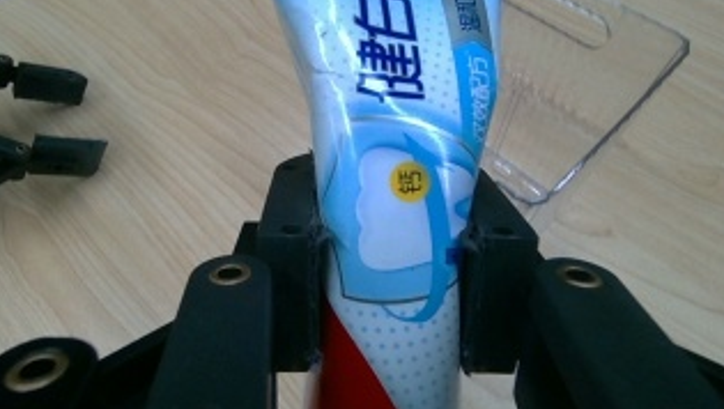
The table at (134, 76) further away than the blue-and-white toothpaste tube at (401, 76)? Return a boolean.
True
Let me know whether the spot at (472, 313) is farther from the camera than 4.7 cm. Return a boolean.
True
